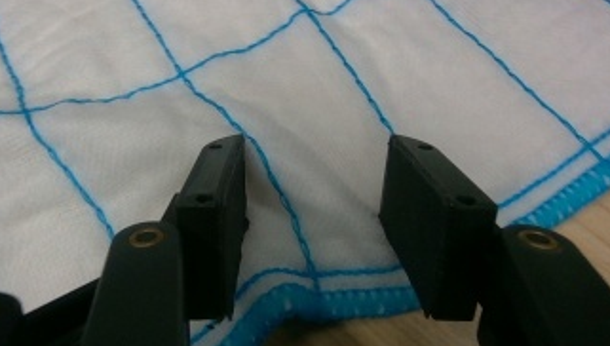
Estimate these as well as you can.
[request] How far from the camera would you say pixel (90, 265) is (centimeters)? Roughly is fine. Just the number.
[reply] 9
[request] Which one is more in the foreground, pixel (27, 265) or pixel (97, 156)?
[reply] pixel (27, 265)
[request] what is distance between pixel (173, 23) and pixel (90, 265)
Use centimeters. Roughly is fine. Just the number.
[reply] 9
